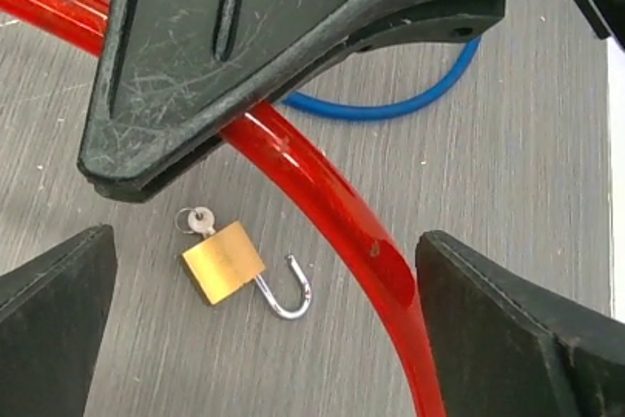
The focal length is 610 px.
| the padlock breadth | 1.8 inches |
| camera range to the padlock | 15.8 inches |
